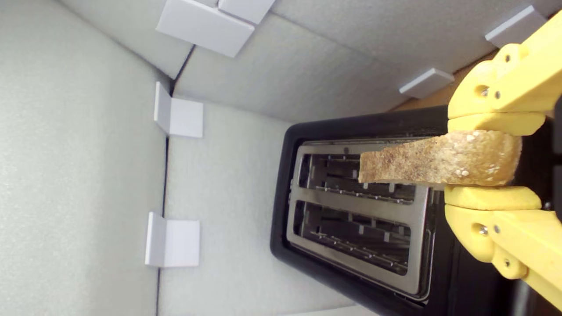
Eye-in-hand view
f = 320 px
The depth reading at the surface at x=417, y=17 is 48.6 cm.
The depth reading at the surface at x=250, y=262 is 59.6 cm.
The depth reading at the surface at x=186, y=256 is 54.4 cm.
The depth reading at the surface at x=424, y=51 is 55.3 cm.
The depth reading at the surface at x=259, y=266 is 60.2 cm.
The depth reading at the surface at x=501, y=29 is 49.9 cm.
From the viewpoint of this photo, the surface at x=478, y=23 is 49.6 cm away.
